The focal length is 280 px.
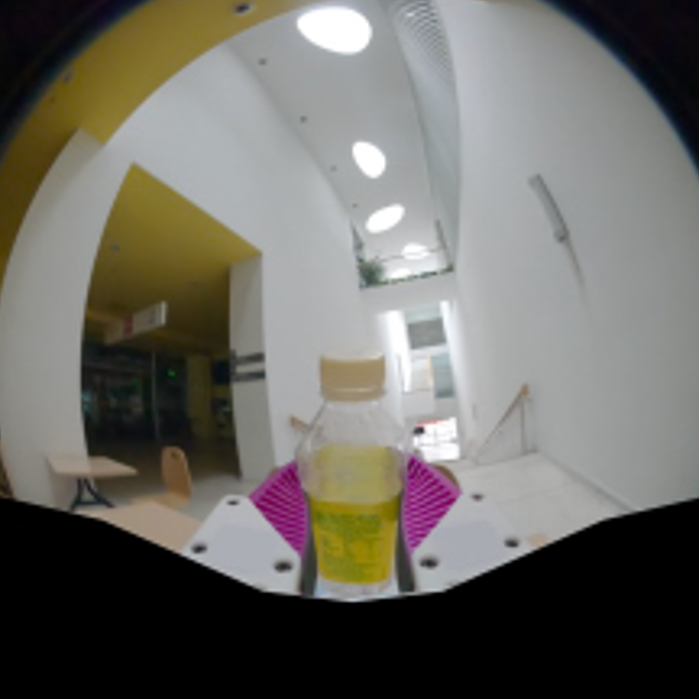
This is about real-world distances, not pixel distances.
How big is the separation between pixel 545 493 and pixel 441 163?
19.342 ft

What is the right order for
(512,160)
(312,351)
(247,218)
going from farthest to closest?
(312,351) > (247,218) > (512,160)

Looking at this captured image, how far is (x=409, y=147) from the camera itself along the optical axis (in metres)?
5.547

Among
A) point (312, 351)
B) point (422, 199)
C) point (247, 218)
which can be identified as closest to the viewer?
point (247, 218)

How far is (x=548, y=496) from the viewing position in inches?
67.76

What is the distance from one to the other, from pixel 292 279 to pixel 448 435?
205.67 inches

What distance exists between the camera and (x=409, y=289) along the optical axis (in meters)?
7.419

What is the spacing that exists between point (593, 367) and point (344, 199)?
7610 millimetres

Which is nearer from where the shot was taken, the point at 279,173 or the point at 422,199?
the point at 279,173

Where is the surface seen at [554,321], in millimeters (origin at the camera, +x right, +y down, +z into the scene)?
(1914, -249, 2120)

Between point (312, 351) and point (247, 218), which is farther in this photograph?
point (312, 351)

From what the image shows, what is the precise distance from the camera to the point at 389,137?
5253 millimetres

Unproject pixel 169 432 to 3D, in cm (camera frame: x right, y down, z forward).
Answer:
(-525.2, 242.7, 679.8)

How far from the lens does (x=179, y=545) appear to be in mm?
489

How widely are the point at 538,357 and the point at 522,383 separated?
0.699 meters

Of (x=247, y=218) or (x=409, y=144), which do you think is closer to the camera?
(x=247, y=218)

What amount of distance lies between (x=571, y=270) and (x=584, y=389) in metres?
0.976

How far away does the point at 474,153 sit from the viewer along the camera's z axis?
115.35 inches

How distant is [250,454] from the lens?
137.41 inches

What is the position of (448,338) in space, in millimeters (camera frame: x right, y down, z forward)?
(2692, -306, 7422)

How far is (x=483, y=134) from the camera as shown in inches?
92.94

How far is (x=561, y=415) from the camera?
215.5 cm

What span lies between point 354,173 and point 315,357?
5066 millimetres
